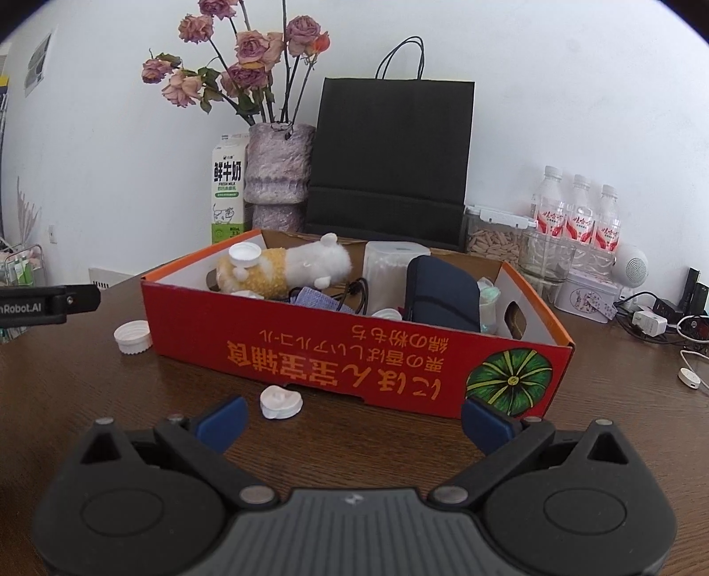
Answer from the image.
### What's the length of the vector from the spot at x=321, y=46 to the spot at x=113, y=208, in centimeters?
around 88.6 centimeters

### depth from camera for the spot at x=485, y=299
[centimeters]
around 30.4 centimeters

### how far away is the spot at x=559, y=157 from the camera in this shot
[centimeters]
around 46.5 centimeters

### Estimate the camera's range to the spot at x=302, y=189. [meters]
around 0.542 meters

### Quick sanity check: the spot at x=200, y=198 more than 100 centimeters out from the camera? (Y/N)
N

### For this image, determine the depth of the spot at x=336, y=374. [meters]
around 0.222 meters

